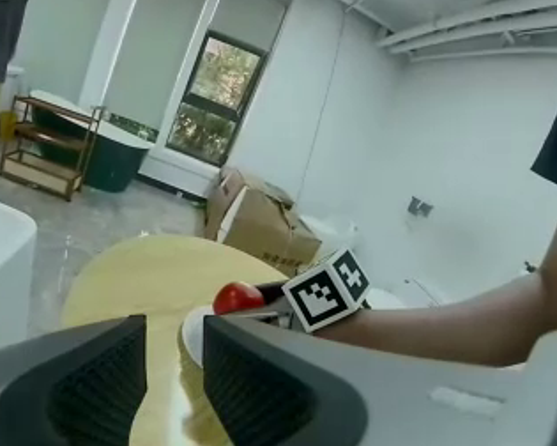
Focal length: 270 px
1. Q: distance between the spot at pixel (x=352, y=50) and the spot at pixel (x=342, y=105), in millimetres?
648 millimetres
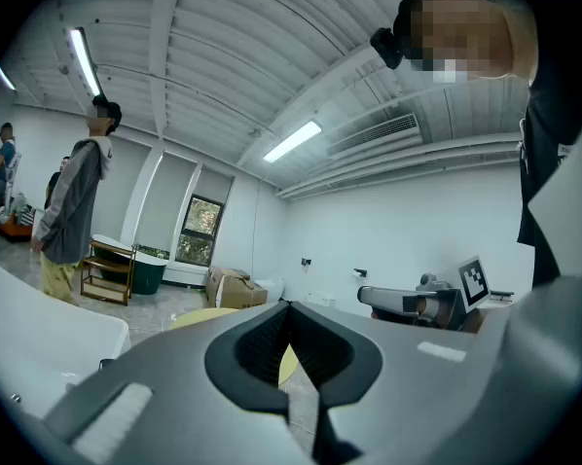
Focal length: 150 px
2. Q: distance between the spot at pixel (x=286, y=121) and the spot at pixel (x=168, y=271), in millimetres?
3257 millimetres
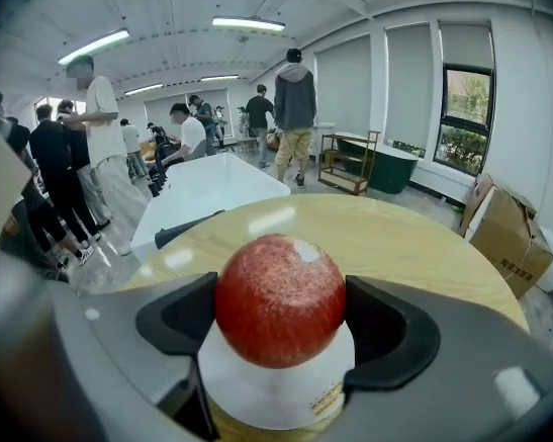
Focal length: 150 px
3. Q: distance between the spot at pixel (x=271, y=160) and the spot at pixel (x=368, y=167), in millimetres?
2354 millimetres
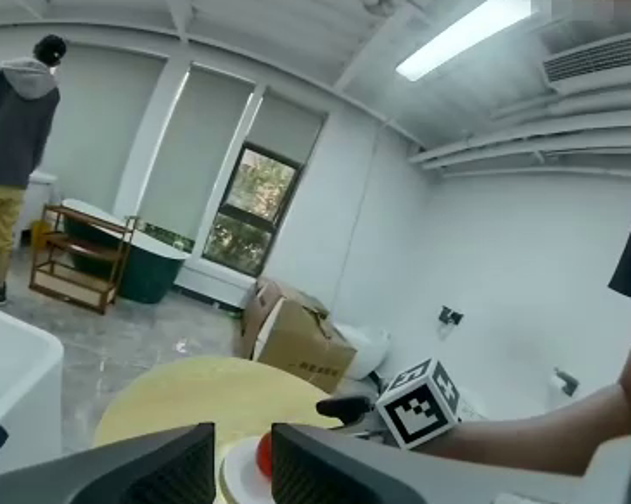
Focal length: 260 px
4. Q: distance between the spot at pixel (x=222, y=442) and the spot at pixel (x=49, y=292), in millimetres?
2048 millimetres
